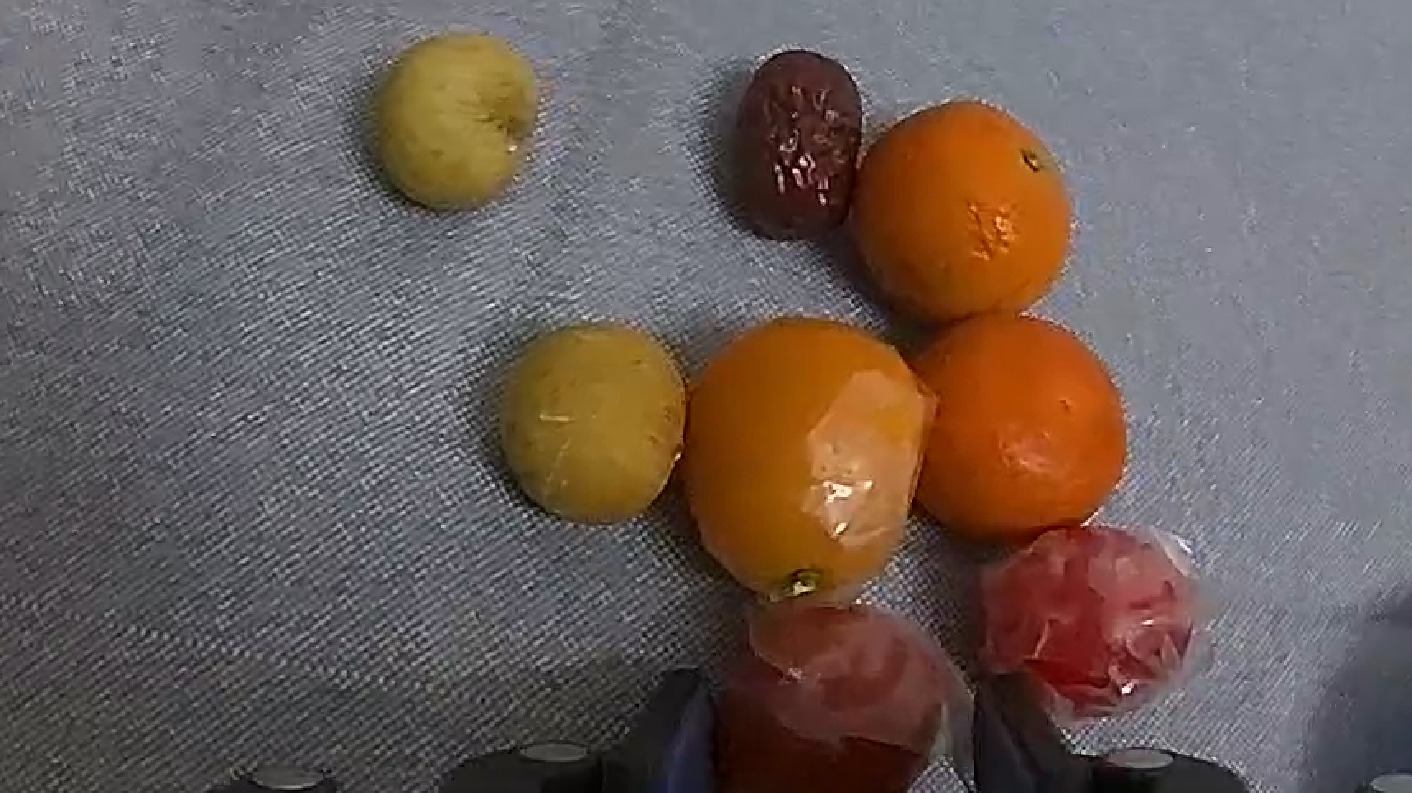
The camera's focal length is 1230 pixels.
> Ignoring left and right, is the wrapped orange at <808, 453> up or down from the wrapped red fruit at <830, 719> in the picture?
up
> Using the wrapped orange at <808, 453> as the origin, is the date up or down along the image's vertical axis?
up
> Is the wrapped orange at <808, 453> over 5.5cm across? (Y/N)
N
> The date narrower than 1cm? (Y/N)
N
